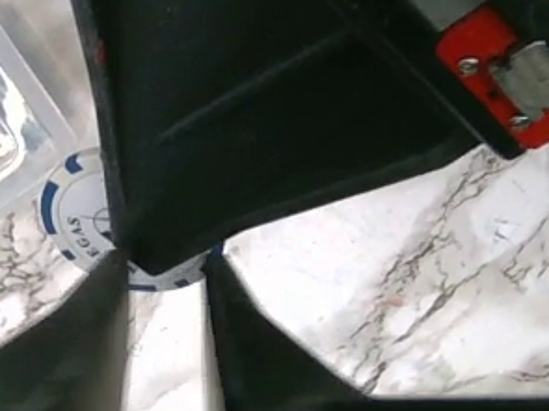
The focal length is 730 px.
Prompt: Compared with the spot at 347,333, is the spot at 86,389 closer to the camera?
Response: yes

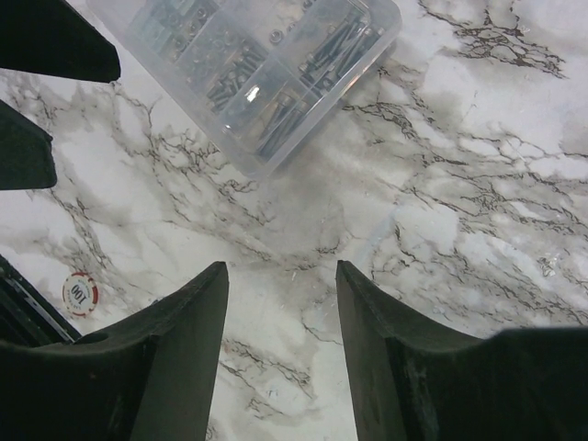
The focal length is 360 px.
Prompt: Compared with the spot at 73,26, is the spot at 83,259 closer to the camera?
Response: no

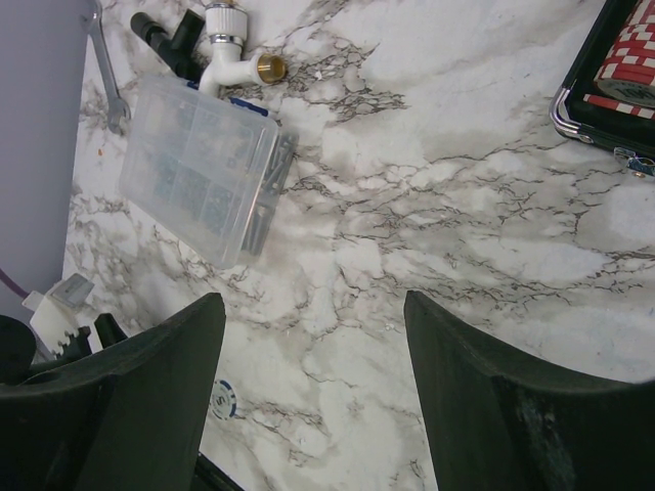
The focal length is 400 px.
Prompt: Compared with the spot at 474,129, is the spot at 293,214 closer to the camera?
Response: no

